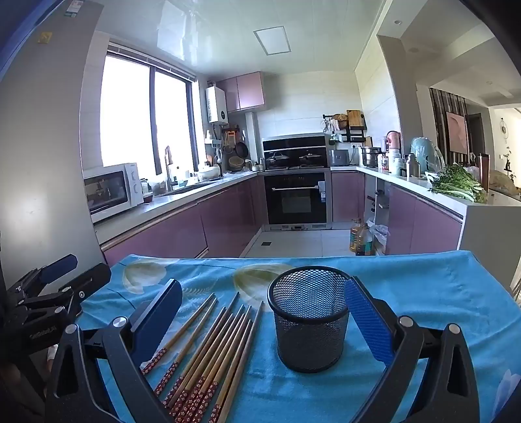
Depth reading at the microwave at (x=113, y=188)?
782 millimeters

Depth reading at the oven at (x=297, y=194)?
2424 millimeters

Depth reading at the wooden chopstick at (x=176, y=336)?
240 millimeters

Determine whether the oven at (x=297, y=194) is wider than 1800 millimeters. Write 1 for yes and 0 for no.
0

